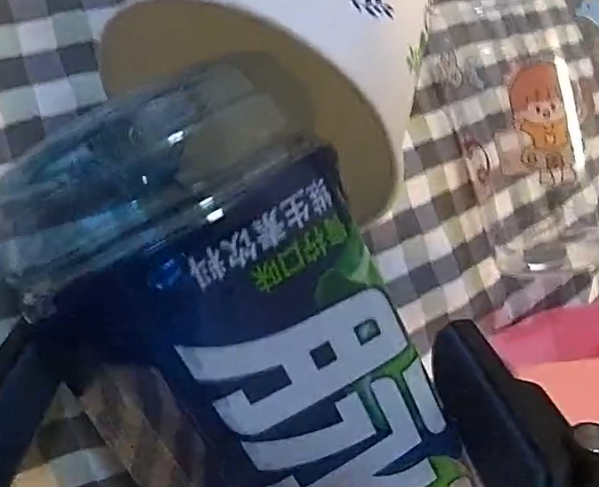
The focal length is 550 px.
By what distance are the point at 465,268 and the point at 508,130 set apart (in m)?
0.055

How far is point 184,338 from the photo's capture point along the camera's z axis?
0.077m

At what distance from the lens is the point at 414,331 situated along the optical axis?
0.577 ft

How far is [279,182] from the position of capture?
8.2cm

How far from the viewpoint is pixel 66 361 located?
0.306 feet

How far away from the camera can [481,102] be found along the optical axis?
15.6 cm

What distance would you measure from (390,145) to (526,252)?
97 millimetres

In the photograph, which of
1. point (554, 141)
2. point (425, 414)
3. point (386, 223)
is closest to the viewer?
point (425, 414)

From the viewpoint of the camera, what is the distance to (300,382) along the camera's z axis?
3.27 inches

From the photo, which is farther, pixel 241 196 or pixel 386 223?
pixel 386 223

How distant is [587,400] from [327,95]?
4.78 inches

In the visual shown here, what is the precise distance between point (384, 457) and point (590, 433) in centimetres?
3.5

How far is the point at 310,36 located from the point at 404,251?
10.2 centimetres

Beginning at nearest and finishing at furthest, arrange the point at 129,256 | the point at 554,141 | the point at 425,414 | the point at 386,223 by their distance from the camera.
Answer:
the point at 129,256 < the point at 425,414 < the point at 554,141 < the point at 386,223

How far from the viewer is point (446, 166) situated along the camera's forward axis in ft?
0.620

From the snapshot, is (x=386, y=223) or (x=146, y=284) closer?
(x=146, y=284)

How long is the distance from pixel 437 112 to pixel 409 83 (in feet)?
0.285

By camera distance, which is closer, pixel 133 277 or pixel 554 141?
pixel 133 277

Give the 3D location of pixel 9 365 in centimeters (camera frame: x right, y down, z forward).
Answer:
(-4.9, 2.3, 8.4)

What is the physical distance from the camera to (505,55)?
0.145 metres

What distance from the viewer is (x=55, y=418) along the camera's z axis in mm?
123

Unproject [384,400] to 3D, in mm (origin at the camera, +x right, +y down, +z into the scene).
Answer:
(15, 27, 90)

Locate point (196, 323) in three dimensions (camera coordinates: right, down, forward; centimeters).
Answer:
(-1.5, 1.2, 7.7)
